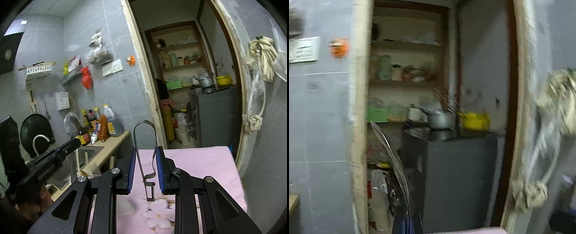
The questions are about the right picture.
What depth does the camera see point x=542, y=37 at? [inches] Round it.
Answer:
35 inches.
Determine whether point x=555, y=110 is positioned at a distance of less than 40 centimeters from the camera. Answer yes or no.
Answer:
No.
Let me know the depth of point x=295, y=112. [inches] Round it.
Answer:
24 inches.
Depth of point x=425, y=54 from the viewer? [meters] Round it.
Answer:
2.13 meters.
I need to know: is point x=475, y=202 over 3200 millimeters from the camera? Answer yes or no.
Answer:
No.
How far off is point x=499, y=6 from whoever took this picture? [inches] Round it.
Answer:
51 inches.
